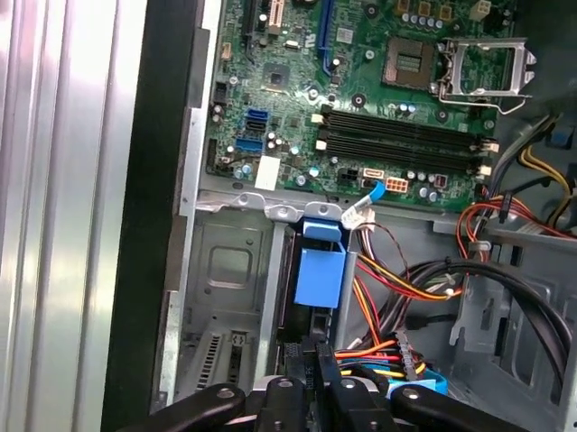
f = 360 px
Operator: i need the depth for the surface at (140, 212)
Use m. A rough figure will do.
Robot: Somewhere near 0.14 m.
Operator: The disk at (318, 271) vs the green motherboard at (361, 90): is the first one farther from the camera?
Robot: no
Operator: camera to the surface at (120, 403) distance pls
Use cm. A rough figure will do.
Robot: Looks like 14 cm.
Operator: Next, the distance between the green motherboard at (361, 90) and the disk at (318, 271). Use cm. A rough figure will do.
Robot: Best guess: 20 cm.
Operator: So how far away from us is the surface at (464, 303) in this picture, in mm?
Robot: That's 273 mm.
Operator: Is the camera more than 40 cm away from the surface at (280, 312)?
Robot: no
